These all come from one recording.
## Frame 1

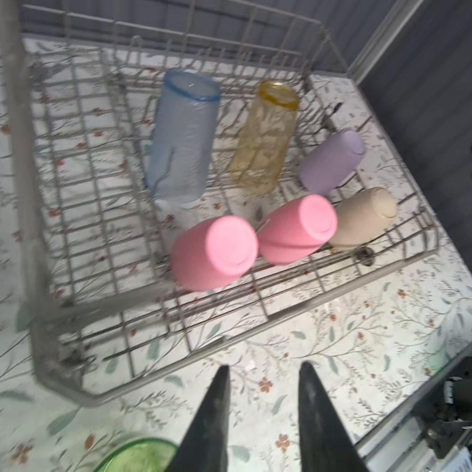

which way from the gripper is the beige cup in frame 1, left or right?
Right
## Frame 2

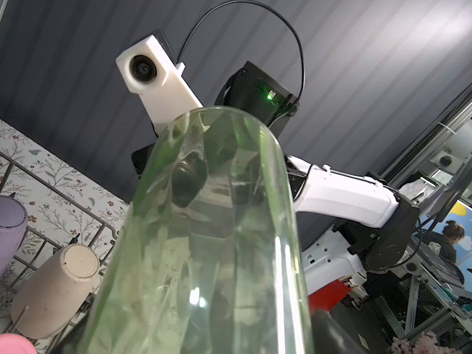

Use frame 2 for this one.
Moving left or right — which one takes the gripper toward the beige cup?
Left
